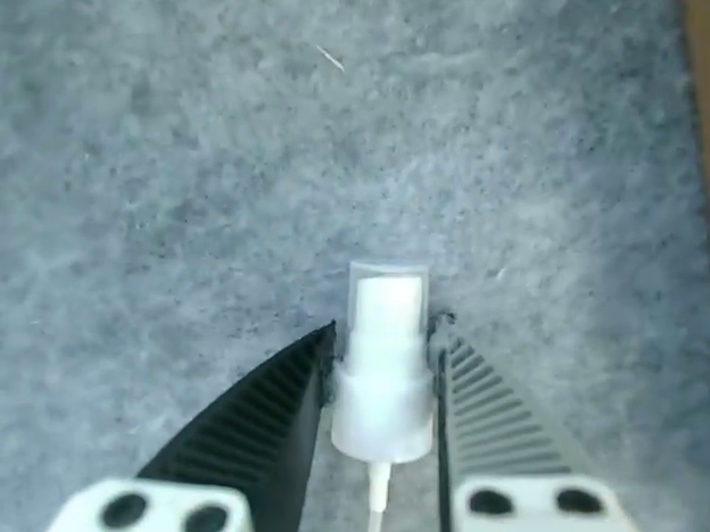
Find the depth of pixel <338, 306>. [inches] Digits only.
4.9

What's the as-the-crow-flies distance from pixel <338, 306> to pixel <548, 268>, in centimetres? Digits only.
5.0

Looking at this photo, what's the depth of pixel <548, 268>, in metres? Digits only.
0.118

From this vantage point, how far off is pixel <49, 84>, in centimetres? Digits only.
11.7

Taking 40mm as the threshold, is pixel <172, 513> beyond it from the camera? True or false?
True.

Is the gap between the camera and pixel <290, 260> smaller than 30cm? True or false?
True.

